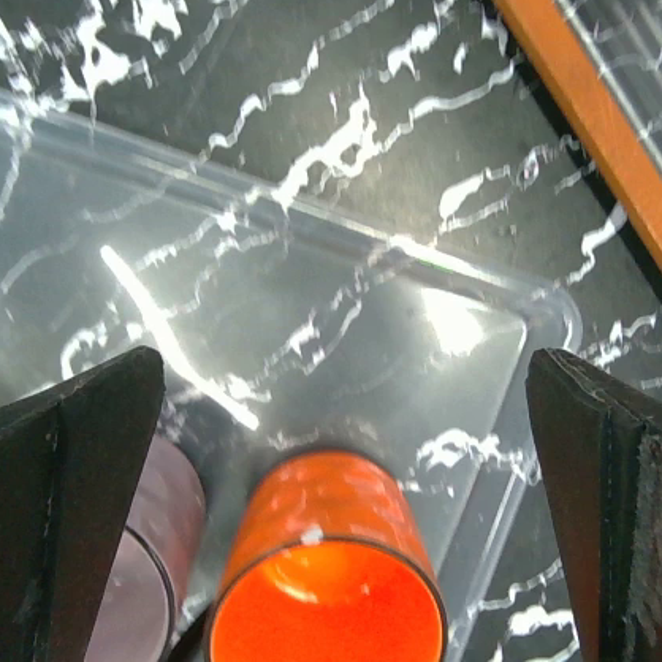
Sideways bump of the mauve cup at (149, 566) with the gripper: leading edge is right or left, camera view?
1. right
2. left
2.
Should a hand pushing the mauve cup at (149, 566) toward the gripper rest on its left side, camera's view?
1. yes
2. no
1.
